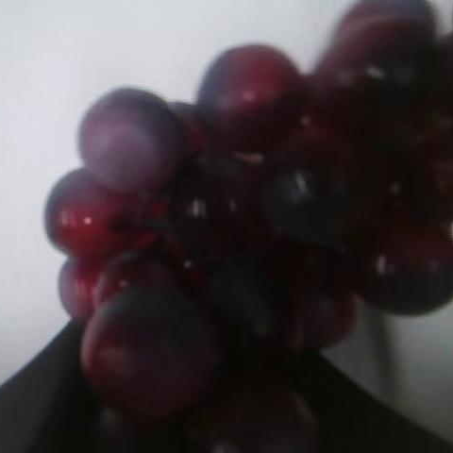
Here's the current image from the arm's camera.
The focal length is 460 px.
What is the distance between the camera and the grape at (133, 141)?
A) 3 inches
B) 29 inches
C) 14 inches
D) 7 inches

A

